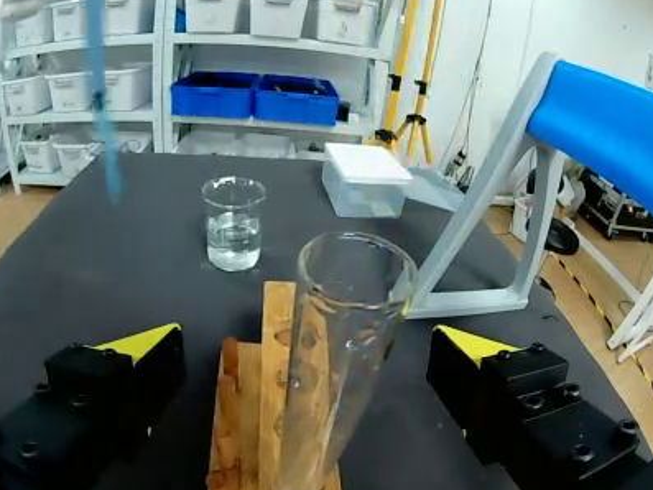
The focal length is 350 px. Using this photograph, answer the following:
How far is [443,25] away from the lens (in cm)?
191.4

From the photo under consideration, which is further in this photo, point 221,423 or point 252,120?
point 252,120

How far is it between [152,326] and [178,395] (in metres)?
0.077

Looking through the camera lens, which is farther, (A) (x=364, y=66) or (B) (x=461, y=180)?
(B) (x=461, y=180)

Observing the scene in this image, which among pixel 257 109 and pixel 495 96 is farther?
pixel 495 96

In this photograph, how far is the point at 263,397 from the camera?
0.530 ft

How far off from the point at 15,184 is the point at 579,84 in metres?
2.705

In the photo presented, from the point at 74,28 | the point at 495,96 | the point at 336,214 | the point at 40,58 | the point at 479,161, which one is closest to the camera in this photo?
the point at 336,214

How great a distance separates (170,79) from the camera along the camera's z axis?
1466 mm

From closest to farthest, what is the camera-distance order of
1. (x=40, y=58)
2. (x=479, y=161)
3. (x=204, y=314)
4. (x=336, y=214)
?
(x=204, y=314), (x=336, y=214), (x=40, y=58), (x=479, y=161)

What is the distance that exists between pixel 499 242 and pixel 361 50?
137.3cm

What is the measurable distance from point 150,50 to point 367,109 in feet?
4.797

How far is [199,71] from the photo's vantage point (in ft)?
6.205

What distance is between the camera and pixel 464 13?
1.868m

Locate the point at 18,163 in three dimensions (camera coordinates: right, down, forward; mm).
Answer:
(-2135, -497, 1655)

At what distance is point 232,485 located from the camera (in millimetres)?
170

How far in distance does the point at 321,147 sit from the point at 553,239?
4.994 feet

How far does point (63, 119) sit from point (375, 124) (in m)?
1.850

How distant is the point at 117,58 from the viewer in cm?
171.0

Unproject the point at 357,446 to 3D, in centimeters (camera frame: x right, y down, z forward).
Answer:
(2.4, 14.7, 22.2)

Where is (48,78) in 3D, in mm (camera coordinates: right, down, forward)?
(-1549, -884, 1298)

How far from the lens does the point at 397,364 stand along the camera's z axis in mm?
290

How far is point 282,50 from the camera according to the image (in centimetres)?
193.7
